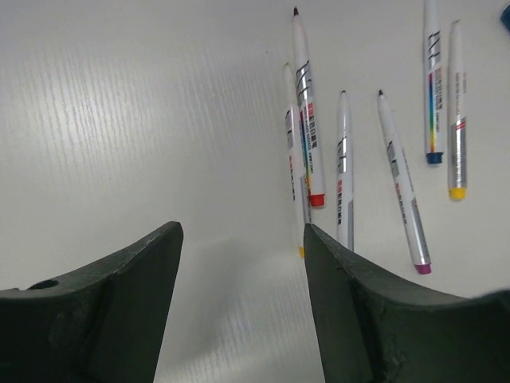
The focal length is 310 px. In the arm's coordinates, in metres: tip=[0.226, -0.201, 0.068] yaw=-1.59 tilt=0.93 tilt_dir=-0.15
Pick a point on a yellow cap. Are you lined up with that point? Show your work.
Yellow cap: at (457, 193)
Spot straight below the gripper: (243, 226)
Gap right in the picture: about 0.152 m
Gap up in the picture: about 0.023 m
Picture right, in the arm's axes = (cos(yaw), sin(yaw)) = (cos(-1.59), sin(-1.59)) = (-0.019, -1.000)
Picture up, in the arm's axes = (-sin(yaw), cos(yaw)) = (1.000, -0.019)
Move = gap right * picture right + gap up * picture up = 0.152 * (-0.019, -1.000) + 0.023 * (1.000, -0.019) = (0.020, -0.152) m
New position = tip + move = (0.226, -0.201) + (0.020, -0.152) = (0.246, -0.353) m
Length of the move = sqrt(0.020^2 + (-0.152)^2) = 0.153 m
Lined up (within 0.02 m)? 0.153 >= 0.02, so no
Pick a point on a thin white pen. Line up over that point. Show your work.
Thin white pen: at (344, 147)
Spot straight below the gripper: (243, 226)
Gap right in the picture: about 0.067 m
Gap up in the picture: about 0.053 m
Picture right, in the arm's axes = (cos(yaw), sin(yaw)) = (cos(-1.59), sin(-1.59)) = (-0.019, -1.000)
Picture up, in the arm's axes = (-sin(yaw), cos(yaw)) = (1.000, -0.019)
Move = gap right * picture right + gap up * picture up = 0.067 * (-0.019, -1.000) + 0.053 * (1.000, -0.019) = (0.052, -0.068) m
New position = tip + move = (0.226, -0.201) + (0.052, -0.068) = (0.278, -0.269) m
Length of the move = sqrt(0.052^2 + (-0.068)^2) = 0.086 m
Lined up already (within 0.02 m)? 0.086 >= 0.02, so no
